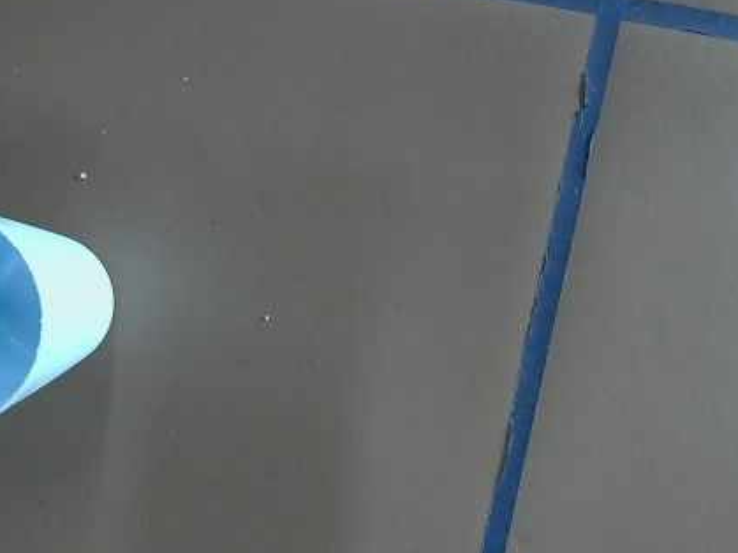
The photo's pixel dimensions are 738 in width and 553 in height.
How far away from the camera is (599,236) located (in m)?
0.339

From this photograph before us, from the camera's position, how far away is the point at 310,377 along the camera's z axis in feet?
1.155

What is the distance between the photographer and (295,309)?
351 millimetres

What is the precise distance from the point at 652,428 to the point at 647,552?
0.175 feet

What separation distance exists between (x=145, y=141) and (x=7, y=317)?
0.322 ft

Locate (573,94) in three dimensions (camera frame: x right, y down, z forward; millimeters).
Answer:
(85, -76, 337)

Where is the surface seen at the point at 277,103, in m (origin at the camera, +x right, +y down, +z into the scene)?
(-0.039, -0.074, 0.348)

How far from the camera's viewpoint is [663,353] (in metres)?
0.339

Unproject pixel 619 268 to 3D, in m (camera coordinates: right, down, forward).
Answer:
(0.105, -0.003, 0.339)

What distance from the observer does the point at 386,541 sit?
353 mm

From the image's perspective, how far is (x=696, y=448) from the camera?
340 millimetres

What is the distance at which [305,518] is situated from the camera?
0.355 m

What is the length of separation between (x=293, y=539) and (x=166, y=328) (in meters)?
0.108

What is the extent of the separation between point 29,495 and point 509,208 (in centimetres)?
24.6

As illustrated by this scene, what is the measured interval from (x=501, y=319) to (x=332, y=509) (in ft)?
0.363

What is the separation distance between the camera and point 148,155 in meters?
0.353

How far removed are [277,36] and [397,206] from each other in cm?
8.8

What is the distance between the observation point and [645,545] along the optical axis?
343mm
